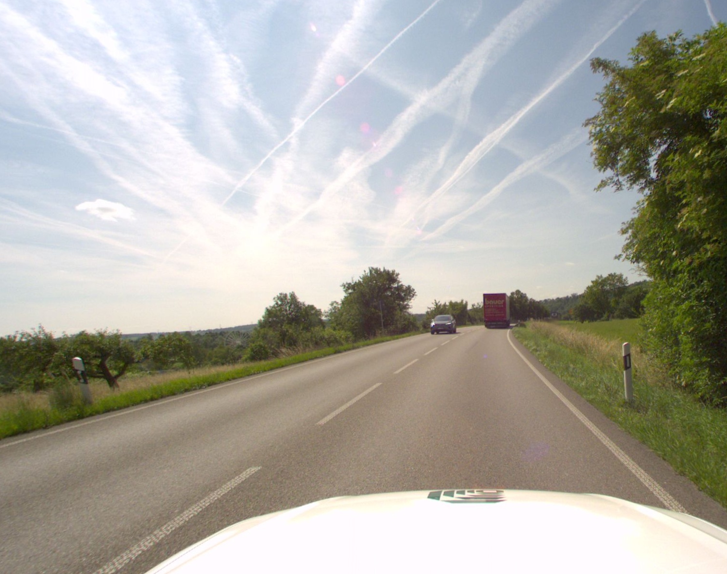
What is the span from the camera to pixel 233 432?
21.8ft

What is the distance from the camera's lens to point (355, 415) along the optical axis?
283 inches

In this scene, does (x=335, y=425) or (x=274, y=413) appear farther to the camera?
(x=274, y=413)

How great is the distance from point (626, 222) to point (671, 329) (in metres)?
3.48

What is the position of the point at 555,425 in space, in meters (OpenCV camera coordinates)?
(2.58, 1.84, 5.80)

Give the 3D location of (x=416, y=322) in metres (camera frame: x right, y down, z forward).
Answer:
(7.75, 4.92, 65.05)

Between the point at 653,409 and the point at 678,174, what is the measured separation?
3.44 meters

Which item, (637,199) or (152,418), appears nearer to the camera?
(152,418)

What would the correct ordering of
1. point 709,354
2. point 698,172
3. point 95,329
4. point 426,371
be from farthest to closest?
1. point 95,329
2. point 426,371
3. point 709,354
4. point 698,172

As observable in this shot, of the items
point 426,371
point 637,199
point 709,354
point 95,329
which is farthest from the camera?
point 95,329

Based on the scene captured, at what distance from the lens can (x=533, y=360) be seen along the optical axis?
1424 cm

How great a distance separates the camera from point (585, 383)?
8534 millimetres

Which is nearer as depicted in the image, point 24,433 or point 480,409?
point 480,409

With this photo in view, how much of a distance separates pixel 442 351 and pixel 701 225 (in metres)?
14.0

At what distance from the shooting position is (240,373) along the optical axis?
13.8 metres

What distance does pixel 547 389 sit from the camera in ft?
28.7

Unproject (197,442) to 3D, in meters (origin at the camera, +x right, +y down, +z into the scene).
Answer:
(-1.97, 1.92, 6.21)

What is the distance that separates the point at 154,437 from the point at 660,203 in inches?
354

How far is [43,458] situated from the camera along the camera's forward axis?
6136 millimetres

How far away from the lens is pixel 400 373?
12.2 m

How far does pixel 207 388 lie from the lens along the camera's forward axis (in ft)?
37.8

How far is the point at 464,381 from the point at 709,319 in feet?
17.3

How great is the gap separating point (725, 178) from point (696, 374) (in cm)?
333
